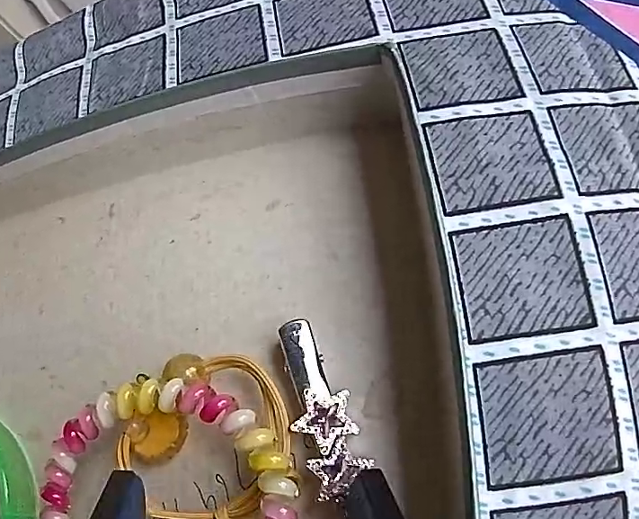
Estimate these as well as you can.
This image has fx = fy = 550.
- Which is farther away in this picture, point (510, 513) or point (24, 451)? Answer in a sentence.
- It's point (24, 451).
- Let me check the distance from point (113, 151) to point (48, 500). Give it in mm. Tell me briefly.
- 115 mm or so.
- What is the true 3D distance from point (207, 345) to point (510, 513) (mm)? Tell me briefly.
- Approximately 98 mm.
